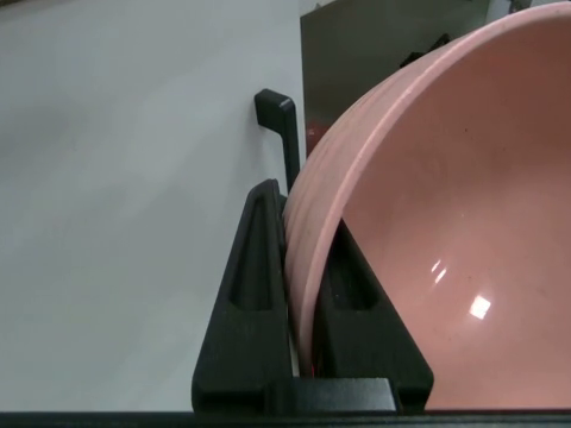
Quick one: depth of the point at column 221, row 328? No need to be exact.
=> 69 millimetres.
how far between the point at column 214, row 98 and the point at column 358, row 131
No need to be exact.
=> 117 millimetres.
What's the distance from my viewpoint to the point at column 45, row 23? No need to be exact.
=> 113 millimetres.
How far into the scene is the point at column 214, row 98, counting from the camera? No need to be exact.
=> 184 millimetres.
